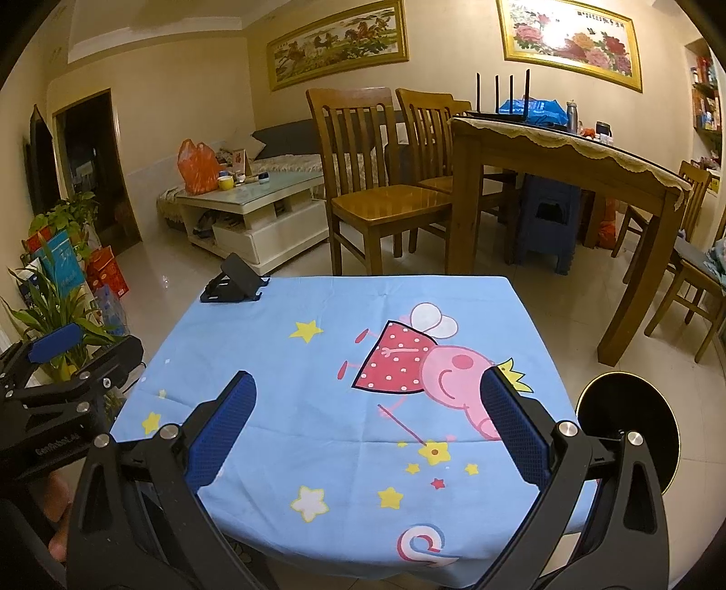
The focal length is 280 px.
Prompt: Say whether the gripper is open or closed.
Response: Open

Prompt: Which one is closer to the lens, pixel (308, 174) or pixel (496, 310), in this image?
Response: pixel (496, 310)

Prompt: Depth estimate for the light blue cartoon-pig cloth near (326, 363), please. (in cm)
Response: 35.9cm

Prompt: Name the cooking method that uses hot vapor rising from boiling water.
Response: Steaming

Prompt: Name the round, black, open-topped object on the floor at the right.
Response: A trash bin

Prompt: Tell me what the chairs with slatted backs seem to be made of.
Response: They seem to be made of wood.

